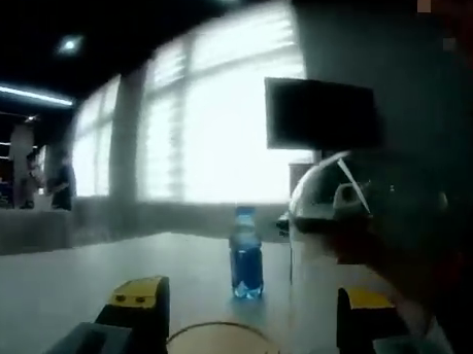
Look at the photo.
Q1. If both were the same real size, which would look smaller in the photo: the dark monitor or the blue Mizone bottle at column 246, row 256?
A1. The dark monitor

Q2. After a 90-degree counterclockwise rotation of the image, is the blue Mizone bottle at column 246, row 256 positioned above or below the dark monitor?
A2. Below

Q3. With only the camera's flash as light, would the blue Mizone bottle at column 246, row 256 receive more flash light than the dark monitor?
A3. Yes

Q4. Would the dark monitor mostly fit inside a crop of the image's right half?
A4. Yes

